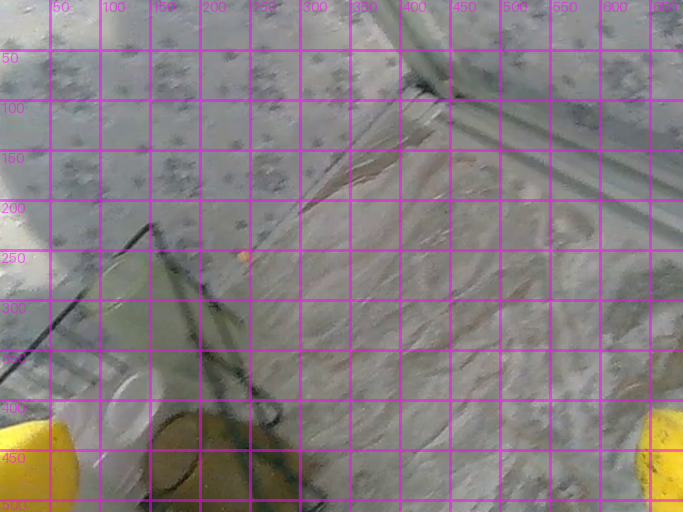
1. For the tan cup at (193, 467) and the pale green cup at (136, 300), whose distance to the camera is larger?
The pale green cup
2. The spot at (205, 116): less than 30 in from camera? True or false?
True
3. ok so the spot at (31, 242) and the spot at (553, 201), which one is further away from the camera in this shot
The spot at (31, 242)
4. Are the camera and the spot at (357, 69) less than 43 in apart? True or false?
True
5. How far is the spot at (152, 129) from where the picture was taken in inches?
20.2 in
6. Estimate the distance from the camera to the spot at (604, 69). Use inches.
15.0 in
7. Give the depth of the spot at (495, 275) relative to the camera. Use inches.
15.7 in
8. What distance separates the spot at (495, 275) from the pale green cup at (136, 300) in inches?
10.2 in
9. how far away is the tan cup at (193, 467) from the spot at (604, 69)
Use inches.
14.4 in
